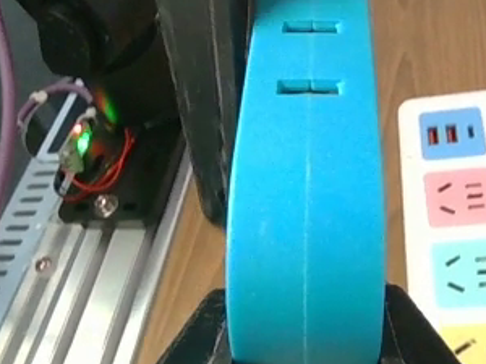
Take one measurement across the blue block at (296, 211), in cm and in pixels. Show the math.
Physical size ~ 1.7 cm
Opposite edges: (227, 211), (384, 211)
Apparent size = 384 - 227 = 157 px
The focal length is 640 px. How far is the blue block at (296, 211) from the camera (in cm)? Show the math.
Depth = focal length * physical size / apparent size = 640 * 1.7 / 157 = 6.9 cm
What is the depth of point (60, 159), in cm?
41.0
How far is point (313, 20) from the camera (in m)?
0.09
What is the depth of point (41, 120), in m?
0.48
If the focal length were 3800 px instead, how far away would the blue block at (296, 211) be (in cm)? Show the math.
Depth = focal length * physical size / apparent size = 3800 * 1.7 / 157 = 41.1 cm
